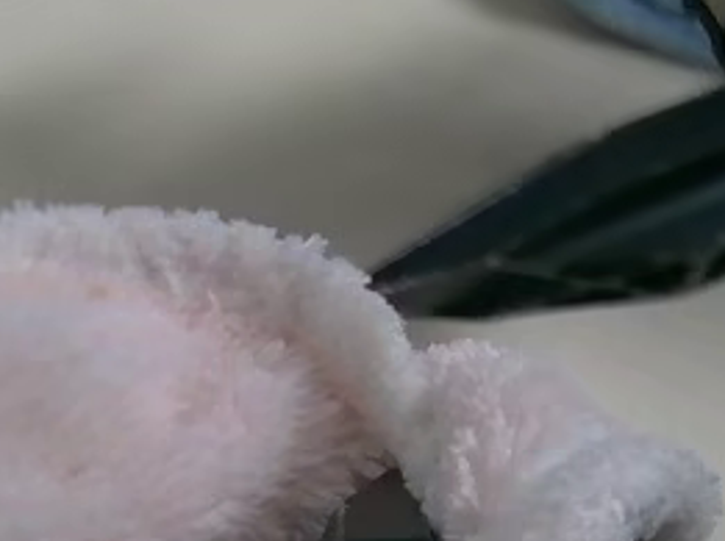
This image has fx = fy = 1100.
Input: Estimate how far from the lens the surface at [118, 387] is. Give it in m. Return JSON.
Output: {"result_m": 0.104}
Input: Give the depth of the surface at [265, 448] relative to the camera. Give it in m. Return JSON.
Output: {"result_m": 0.100}
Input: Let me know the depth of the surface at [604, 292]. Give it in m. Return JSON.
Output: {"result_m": 0.125}
